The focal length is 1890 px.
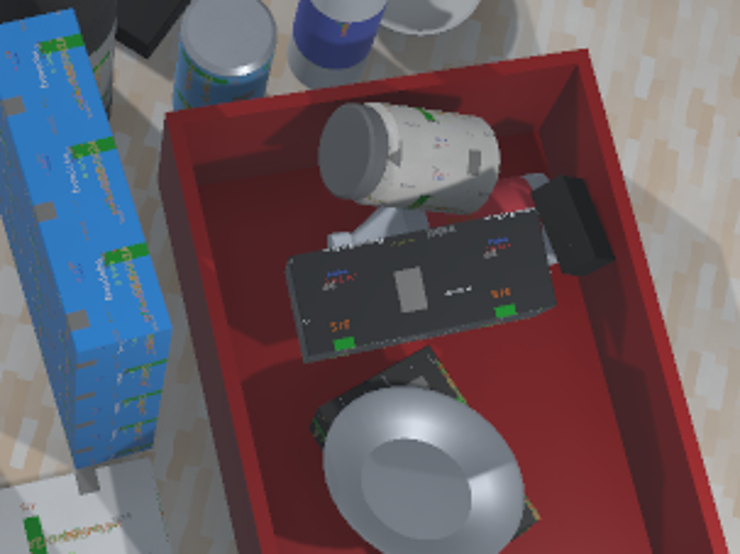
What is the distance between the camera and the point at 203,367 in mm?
1307

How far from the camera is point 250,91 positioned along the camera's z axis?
4.348 feet

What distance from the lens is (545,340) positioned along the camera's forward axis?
1.385 meters

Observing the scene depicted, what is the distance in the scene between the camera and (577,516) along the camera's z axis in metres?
1.345

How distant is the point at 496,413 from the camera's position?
1361 millimetres

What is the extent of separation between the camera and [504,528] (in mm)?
1240

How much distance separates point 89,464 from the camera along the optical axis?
4.274ft

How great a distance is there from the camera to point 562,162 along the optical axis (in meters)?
1.396
